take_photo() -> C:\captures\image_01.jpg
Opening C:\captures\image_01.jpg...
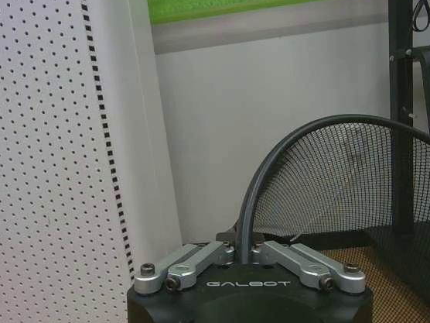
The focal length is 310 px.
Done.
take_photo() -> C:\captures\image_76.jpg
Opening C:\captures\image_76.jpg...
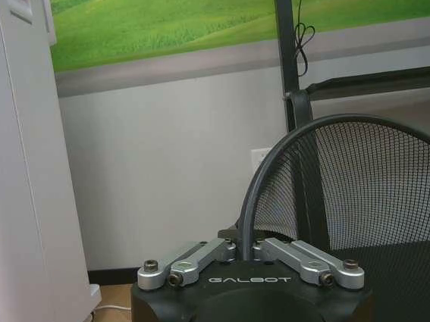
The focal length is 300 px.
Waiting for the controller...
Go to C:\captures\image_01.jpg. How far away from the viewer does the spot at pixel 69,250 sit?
The camera's distance to the spot at pixel 69,250 comes out to 499 mm.

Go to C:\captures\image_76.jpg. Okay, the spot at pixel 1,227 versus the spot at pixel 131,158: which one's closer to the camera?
Looking at the spot at pixel 1,227 and the spot at pixel 131,158, what sits nearer the lens is the spot at pixel 1,227.

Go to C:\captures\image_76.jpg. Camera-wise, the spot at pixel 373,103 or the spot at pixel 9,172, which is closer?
Between the spot at pixel 373,103 and the spot at pixel 9,172, the one more in the foreground is the spot at pixel 9,172.

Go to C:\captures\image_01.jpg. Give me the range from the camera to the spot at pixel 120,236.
In camera coordinates, the spot at pixel 120,236 has a depth of 488 mm.

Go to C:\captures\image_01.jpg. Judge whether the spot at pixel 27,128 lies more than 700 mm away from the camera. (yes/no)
no

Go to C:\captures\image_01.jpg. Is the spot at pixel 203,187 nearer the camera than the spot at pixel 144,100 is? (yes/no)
no

